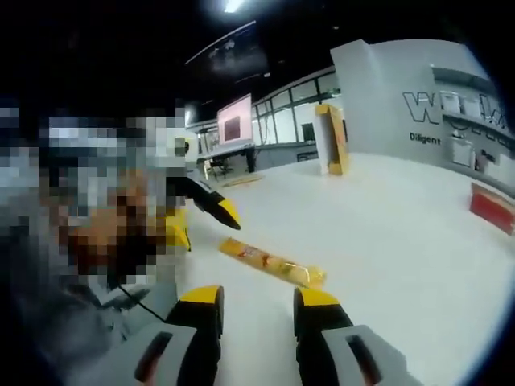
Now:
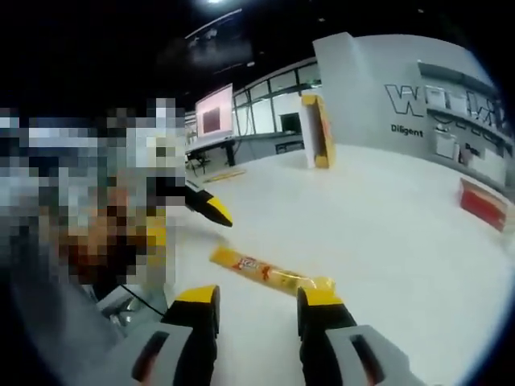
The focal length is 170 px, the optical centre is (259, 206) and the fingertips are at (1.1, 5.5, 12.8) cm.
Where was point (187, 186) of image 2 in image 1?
[200, 186]
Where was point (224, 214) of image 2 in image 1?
[233, 216]
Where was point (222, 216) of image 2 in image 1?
[231, 218]
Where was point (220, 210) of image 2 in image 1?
[230, 212]
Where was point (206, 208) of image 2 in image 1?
[216, 210]
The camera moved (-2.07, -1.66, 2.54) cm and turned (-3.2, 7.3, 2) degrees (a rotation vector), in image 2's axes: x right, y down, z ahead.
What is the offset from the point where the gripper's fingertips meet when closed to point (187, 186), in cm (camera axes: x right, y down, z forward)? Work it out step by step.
In image 1: (200, 186)
Lens distortion: too large to triangulate
Depth by eye ≈ 23.5 cm
Right of the camera ≈ -10.7 cm
Down from the camera ≈ -3.1 cm
Offset = (right, down, depth) - fingertips = (-10.7, -3.1, 23.5) - (1.1, 5.5, 12.8) = (-11.8, -8.6, 10.7) cm
If I closed now, would that point be between the fingertips? no
